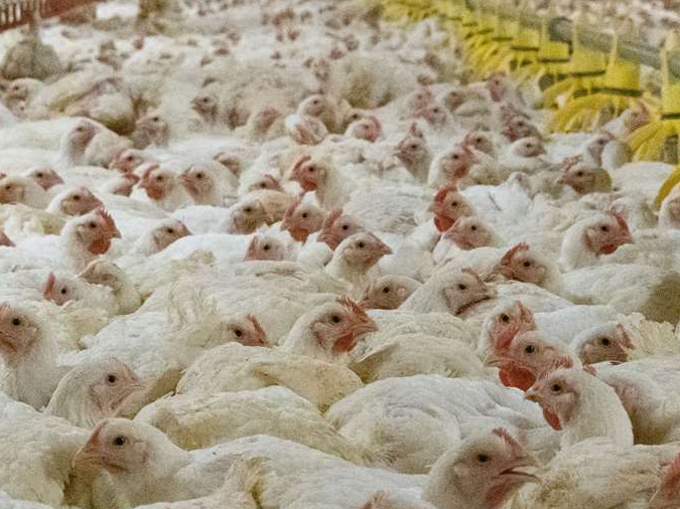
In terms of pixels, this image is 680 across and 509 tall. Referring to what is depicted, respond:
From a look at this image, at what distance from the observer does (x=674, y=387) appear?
4.25 metres

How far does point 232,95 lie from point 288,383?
721cm

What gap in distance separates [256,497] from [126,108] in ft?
25.5

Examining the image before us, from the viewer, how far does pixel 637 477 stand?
345 centimetres

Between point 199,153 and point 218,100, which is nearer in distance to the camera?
point 199,153

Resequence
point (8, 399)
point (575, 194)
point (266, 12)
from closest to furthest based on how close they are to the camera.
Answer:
point (8, 399), point (575, 194), point (266, 12)

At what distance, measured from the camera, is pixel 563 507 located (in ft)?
11.4

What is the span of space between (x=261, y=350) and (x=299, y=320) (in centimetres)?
22

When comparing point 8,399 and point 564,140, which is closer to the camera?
point 8,399

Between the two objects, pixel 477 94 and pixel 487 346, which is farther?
pixel 477 94

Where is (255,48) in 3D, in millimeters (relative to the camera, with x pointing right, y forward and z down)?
(-791, 15784, -1927)

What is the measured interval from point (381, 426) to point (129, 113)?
289 inches

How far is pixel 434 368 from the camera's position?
4504 millimetres

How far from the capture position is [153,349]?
15.7 ft

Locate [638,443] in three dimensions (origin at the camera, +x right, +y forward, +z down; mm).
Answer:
(710, 4125, 452)

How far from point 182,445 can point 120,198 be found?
145 inches

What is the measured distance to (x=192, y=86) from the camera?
12247 millimetres

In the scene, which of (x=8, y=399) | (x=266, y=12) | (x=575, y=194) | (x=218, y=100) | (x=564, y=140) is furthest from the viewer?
(x=266, y=12)

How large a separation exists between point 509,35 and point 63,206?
669 centimetres

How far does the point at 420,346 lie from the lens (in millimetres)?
4599

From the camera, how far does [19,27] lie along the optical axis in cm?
1890

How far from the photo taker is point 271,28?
1870 centimetres

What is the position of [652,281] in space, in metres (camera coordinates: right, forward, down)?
(0.99, 5.48, 0.08)
